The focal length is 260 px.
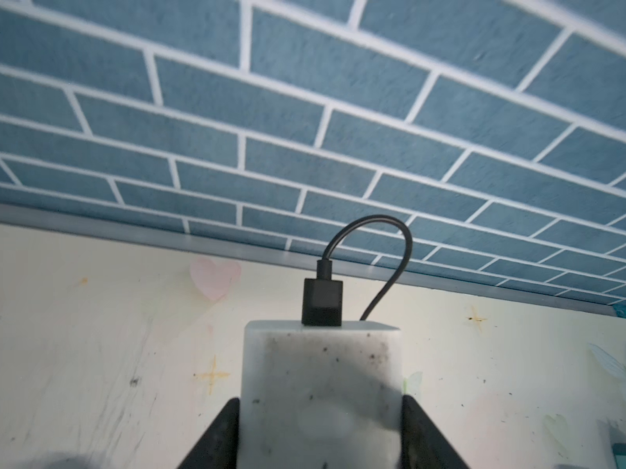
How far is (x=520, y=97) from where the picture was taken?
192mm

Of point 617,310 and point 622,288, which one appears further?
point 617,310

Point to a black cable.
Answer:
[409, 246]

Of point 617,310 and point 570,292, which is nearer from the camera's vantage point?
point 570,292

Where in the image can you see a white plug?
[321,377]

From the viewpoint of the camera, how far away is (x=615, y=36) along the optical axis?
165 millimetres

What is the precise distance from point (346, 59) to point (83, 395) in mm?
304

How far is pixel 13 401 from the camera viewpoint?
193 mm

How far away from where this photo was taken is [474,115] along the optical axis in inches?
7.98

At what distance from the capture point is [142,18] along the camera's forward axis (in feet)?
0.543

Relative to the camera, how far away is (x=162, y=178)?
0.852 ft

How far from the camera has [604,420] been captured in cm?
30.5

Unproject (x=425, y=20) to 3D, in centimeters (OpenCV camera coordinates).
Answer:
(6.6, -11.5, 16.2)

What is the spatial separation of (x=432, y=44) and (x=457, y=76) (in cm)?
2.9

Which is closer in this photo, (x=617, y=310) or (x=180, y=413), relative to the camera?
(x=180, y=413)

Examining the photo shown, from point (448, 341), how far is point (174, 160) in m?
0.351

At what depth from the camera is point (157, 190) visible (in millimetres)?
272

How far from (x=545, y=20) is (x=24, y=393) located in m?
0.425

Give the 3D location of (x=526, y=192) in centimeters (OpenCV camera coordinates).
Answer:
(21.2, -3.8, 26.1)
